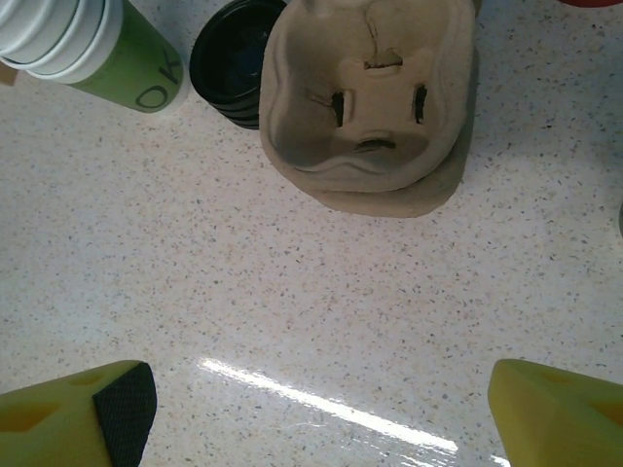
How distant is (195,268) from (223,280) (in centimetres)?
3.1

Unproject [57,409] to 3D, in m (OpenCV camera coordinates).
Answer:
(-0.046, 0.031, 0.068)

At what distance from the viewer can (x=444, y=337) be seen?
27.5 cm

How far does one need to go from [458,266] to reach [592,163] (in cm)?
11.1

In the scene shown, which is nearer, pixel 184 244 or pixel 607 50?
pixel 607 50

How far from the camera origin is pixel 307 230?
31.1 centimetres

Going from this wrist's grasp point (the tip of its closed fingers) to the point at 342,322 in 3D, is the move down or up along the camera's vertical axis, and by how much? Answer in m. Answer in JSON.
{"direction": "down", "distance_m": 0.032}

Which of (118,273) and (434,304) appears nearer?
(434,304)

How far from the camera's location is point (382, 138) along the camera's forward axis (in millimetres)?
214

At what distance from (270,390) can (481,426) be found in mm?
161

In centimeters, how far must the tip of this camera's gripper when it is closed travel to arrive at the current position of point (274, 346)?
23.0

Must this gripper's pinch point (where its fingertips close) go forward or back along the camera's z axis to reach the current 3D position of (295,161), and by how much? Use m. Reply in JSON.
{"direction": "forward", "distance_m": 0.105}

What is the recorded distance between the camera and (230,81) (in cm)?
29.7

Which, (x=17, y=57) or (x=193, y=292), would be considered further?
(x=193, y=292)

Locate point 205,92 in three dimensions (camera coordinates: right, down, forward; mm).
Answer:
(-79, -107, 282)

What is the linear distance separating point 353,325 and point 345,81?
0.176 meters

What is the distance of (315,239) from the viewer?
0.309 meters

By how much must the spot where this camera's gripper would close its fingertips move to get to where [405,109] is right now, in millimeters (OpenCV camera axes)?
(49, -105, 116)

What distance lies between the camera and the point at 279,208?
1.049 ft

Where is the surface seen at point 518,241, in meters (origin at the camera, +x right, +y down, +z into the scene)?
(0.143, 0.003, 0.264)

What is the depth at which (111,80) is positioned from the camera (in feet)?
0.927

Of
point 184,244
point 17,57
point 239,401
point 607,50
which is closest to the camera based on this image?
point 17,57

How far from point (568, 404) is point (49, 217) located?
0.466m

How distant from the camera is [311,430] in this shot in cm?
30.0

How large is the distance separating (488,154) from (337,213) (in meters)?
0.119

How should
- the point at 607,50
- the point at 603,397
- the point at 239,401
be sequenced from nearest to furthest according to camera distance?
the point at 603,397 → the point at 607,50 → the point at 239,401

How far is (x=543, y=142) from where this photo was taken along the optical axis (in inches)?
10.36
